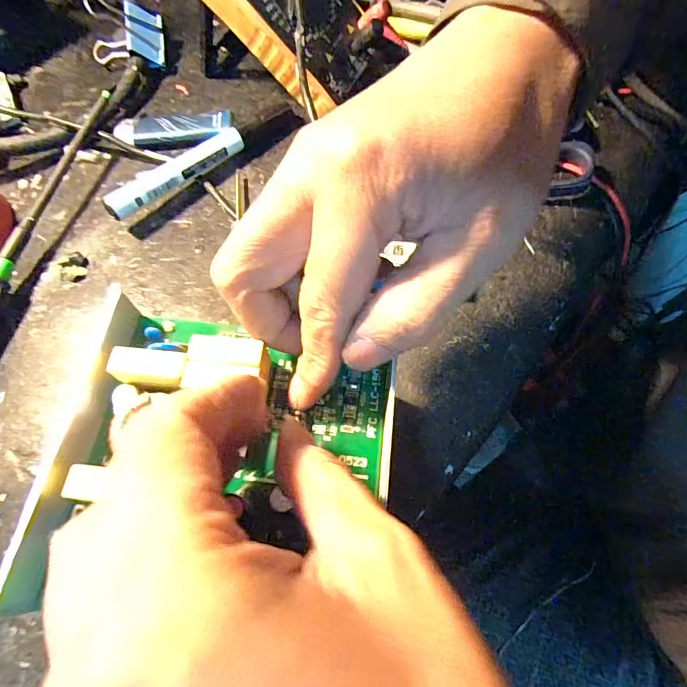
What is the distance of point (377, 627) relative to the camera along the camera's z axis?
0.243 feet

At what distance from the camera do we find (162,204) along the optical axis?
28.6 cm

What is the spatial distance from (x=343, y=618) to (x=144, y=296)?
23.0 cm

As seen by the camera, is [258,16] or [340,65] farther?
[340,65]

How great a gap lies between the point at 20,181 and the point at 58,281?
0.097m

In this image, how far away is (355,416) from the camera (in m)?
0.163

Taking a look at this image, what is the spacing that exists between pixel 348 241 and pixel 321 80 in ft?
0.716

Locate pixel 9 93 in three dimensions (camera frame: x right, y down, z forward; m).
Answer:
(-0.253, -0.190, 0.327)

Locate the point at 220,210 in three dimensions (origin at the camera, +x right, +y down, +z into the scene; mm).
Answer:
(-79, -86, 279)

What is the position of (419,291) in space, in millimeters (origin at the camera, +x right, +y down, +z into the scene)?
(22, -15, 124)

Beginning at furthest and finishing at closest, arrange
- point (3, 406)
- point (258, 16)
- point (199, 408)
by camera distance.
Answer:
point (258, 16) → point (3, 406) → point (199, 408)

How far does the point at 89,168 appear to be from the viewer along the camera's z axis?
300 millimetres

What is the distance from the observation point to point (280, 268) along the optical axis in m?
0.139

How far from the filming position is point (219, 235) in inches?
10.76

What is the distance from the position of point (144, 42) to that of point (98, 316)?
0.725 ft

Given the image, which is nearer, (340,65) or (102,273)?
(102,273)

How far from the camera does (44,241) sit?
0.275 metres

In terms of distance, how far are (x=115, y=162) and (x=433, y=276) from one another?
0.914 feet

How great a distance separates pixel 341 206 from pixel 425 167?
0.024m

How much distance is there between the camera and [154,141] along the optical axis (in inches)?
11.73

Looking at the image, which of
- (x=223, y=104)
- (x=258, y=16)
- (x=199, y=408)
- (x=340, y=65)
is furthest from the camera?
(x=223, y=104)

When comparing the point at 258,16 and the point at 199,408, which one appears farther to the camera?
the point at 258,16

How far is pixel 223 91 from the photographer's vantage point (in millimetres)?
325
